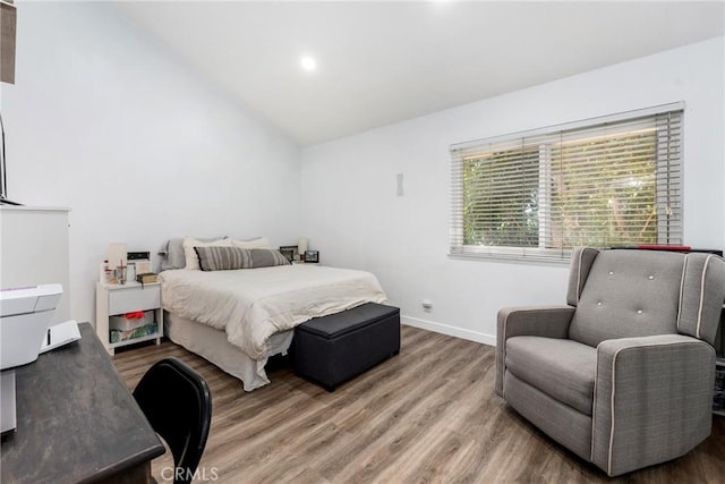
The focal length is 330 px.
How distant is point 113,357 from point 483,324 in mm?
3321

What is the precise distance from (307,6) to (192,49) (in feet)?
5.21

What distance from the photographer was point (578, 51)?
2381mm

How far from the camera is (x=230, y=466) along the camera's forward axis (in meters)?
1.53

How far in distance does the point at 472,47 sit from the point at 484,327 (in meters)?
2.41

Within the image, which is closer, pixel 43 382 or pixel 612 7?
pixel 43 382

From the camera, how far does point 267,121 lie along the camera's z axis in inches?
173

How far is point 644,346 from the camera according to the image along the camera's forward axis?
1396 mm

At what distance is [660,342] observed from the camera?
56.4 inches

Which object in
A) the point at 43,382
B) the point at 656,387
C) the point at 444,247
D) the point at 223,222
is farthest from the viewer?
the point at 223,222

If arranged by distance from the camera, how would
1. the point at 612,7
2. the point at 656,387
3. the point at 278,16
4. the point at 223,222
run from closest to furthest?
the point at 656,387 → the point at 612,7 → the point at 278,16 → the point at 223,222

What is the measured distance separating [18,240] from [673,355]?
128 inches

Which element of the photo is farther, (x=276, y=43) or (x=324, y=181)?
(x=324, y=181)

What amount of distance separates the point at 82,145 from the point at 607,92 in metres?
4.43

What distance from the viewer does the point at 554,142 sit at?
2738 millimetres

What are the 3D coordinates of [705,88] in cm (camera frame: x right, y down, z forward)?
(223, -100, 213)

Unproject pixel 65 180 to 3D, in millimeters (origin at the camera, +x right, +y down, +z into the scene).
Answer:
(-2626, -540, 2885)

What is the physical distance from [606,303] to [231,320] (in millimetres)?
2418

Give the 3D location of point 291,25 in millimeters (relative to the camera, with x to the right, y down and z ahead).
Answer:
(-600, -1833, 2768)

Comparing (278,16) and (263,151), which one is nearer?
(278,16)

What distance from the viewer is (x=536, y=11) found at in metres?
2.17

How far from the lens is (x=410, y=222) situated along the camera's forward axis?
11.9 ft

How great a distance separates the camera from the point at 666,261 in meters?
1.83
